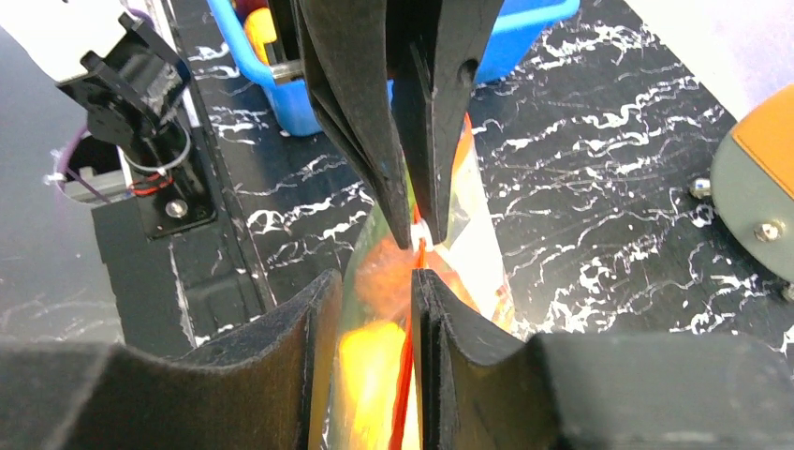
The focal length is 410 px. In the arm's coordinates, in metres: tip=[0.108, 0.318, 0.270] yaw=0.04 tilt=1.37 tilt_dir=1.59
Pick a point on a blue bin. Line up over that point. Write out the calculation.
Blue bin: pixel (517, 35)
Where the gripper would land: (354, 377)
Error right in the picture ≈ 0.170 m
Error up in the picture ≈ 0.354 m
Picture right, in the arm's axes = (cos(yaw), sin(yaw)) = (cos(0.04), sin(0.04)) = (0.999, 0.040)
Picture up, in the arm's axes = (-sin(yaw), cos(yaw)) = (-0.040, 0.999)
Move = error right · picture right + error up · picture up = 0.170 · (0.999, 0.040) + 0.354 · (-0.040, 0.999) = (0.156, 0.360) m
Target = tip + move = (0.108, 0.318) + (0.156, 0.360) = (0.264, 0.678) m
Distance to move = √(0.156² + 0.360²) = 0.392 m
Already lined up (within 0.02 m)? 0.392 ≥ 0.02, so no
